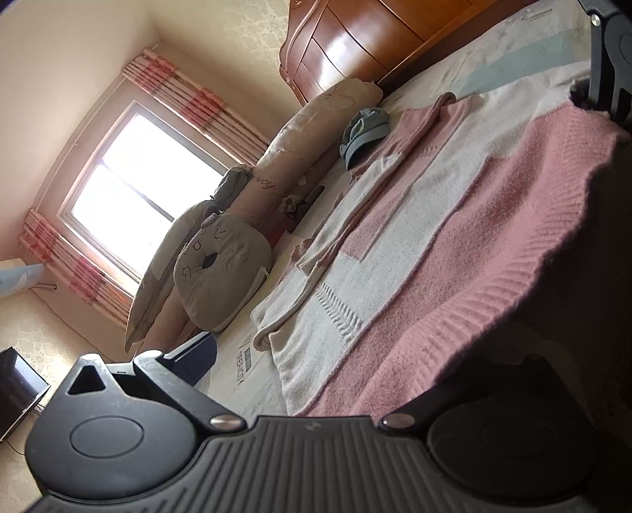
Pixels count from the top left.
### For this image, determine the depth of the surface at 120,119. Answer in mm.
Somewhere near 2164mm.

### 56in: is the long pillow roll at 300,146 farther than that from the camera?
No.

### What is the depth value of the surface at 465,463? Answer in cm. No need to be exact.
Depth: 4cm.

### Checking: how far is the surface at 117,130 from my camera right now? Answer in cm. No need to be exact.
Estimated at 219cm.

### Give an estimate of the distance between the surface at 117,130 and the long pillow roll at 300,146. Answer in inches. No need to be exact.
Somewhere around 97in.

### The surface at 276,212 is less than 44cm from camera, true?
No.

